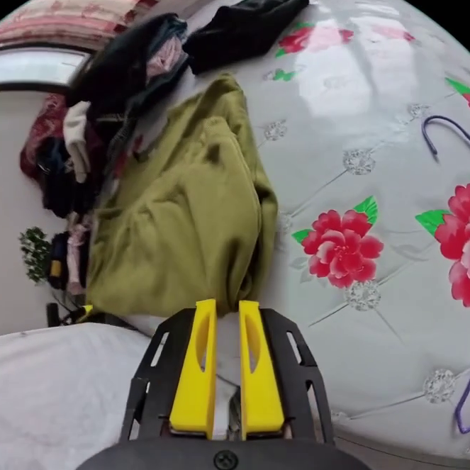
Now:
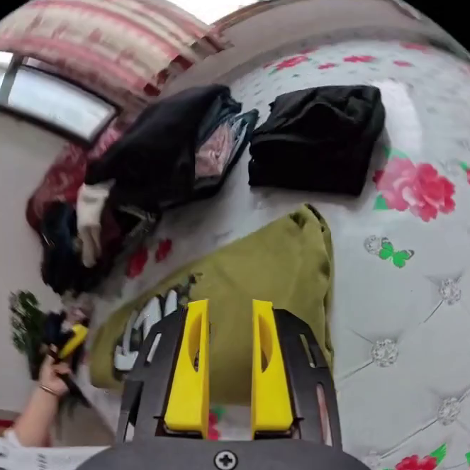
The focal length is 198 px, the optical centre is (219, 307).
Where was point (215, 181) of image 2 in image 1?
[167, 78]
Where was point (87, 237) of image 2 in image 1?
[75, 153]
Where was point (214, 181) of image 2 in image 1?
[167, 79]
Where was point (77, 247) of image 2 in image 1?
[69, 168]
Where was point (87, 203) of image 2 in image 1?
[71, 126]
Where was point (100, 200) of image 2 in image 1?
[81, 122]
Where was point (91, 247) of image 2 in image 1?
[81, 163]
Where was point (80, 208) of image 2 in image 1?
[66, 132]
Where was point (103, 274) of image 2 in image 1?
[96, 187]
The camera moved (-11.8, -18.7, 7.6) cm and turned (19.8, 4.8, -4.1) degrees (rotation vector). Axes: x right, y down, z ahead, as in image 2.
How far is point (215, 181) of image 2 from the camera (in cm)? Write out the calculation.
In image 1: (167, 78)
Lens distortion: too large to triangulate
Depth ≈ 38.8 cm
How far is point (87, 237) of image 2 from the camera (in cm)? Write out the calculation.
In image 1: (75, 153)
Lens distortion: too large to triangulate
Depth ≈ 53.2 cm
